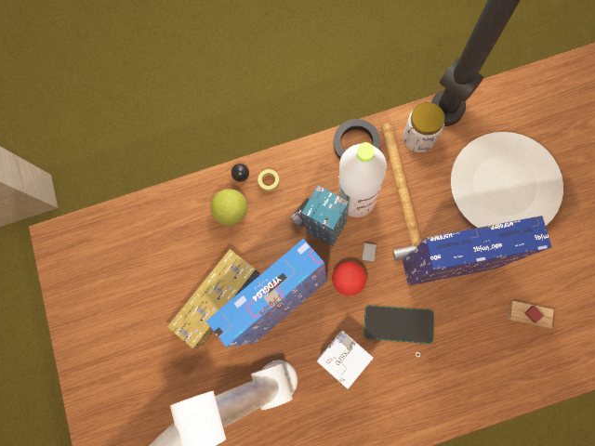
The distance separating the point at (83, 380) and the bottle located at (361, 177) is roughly 29.8 inches.
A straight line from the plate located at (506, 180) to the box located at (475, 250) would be 15.3 inches long.
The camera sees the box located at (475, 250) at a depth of 31.9 inches.
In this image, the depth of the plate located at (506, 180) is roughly 44.1 inches.
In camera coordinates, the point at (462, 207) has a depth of 43.4 inches.
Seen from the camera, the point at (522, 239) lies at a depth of 31.8 inches.
